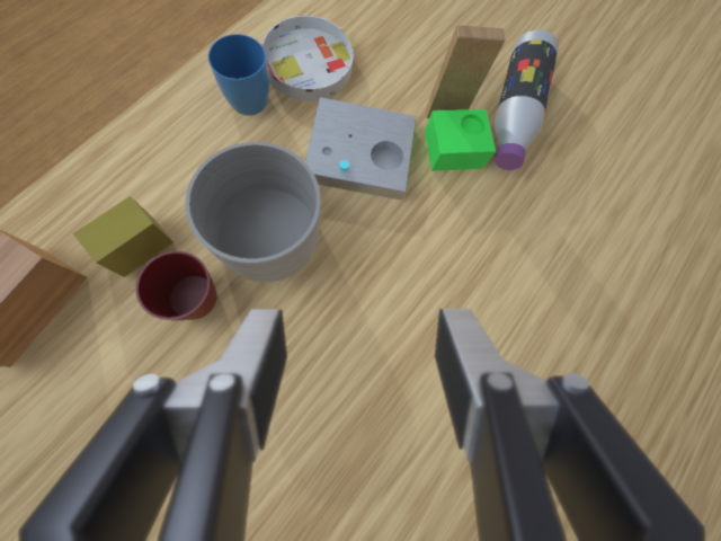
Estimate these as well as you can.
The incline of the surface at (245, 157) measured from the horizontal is 89°.
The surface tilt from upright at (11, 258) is 90°.
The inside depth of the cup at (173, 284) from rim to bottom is 50 mm.
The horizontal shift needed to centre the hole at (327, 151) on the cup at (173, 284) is 201 mm.
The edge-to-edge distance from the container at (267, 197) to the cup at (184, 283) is 11 mm.
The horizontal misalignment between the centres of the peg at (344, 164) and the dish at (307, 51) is 156 mm.
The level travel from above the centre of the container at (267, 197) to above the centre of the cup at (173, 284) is 96 mm.
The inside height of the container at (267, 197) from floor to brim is 75 mm.
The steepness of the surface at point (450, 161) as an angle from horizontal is 90°.
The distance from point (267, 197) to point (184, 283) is 120 mm.
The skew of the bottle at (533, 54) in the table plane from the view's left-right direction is 72°.
